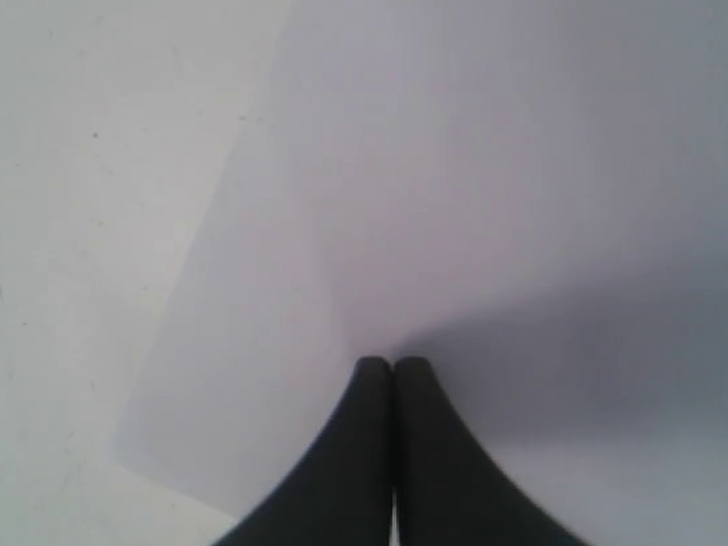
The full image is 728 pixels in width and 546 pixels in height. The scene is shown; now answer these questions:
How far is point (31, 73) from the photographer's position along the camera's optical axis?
0.12 m

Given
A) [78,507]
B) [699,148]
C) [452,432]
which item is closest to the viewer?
[452,432]

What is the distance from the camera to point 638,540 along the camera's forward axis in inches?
4.94

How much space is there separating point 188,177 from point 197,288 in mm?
20

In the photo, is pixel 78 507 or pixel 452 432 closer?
pixel 452 432

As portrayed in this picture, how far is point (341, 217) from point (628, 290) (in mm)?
53

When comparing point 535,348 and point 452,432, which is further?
point 535,348

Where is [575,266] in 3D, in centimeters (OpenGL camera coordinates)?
(3.8, 0.1, -11.6)

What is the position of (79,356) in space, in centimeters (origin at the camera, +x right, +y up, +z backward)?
(-5.3, -1.5, -12.6)

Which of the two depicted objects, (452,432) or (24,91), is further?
(24,91)

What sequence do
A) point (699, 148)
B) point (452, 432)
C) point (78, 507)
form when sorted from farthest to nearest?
1. point (78, 507)
2. point (699, 148)
3. point (452, 432)

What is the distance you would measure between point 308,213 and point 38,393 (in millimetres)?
62

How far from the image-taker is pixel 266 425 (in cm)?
12.5

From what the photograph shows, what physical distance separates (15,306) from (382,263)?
0.227ft

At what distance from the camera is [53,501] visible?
13.1 cm

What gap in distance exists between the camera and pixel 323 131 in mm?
115

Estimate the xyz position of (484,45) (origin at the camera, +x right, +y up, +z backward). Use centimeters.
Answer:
(2.1, 3.9, -11.1)

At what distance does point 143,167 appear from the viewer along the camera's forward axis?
0.12 m

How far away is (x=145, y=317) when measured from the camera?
0.12 m

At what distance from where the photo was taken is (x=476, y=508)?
0.240 feet

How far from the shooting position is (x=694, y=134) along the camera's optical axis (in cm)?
11.1

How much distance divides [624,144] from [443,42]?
0.04m

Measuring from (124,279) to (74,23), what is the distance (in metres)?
0.05
